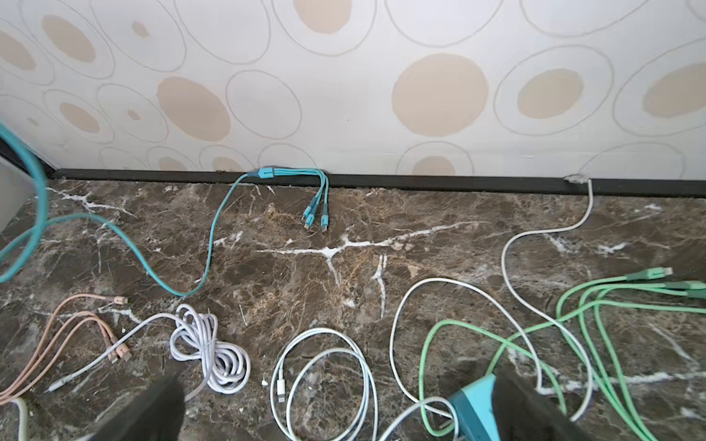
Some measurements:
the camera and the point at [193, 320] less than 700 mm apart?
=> Yes.
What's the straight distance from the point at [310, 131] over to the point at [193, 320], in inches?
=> 10.7 in.
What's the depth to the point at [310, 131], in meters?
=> 0.435 m.
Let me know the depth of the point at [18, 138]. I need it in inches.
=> 22.1 in.
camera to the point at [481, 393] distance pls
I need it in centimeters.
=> 27.0 cm.
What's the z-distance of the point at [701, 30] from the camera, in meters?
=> 0.266 m.
